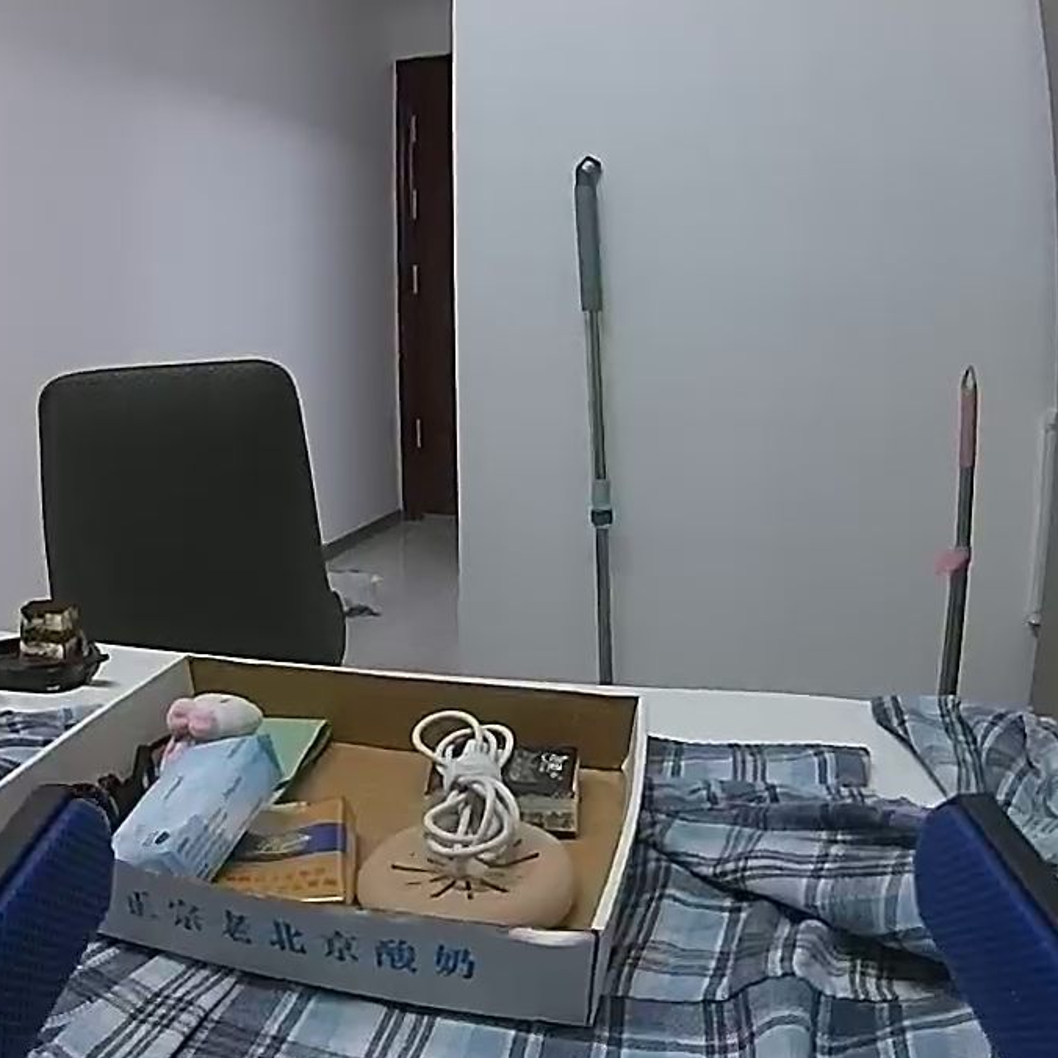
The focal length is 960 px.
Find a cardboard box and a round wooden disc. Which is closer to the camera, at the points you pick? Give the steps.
Cardboard box: pixel (470, 968), depth ≈ 27.3 cm
Round wooden disc: pixel (529, 891), depth ≈ 32.0 cm
Compare the depths: 27.3 < 32.0
Closer to the camera: cardboard box
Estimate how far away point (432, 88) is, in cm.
408.9
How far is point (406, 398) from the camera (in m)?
4.425
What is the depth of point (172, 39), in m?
2.586
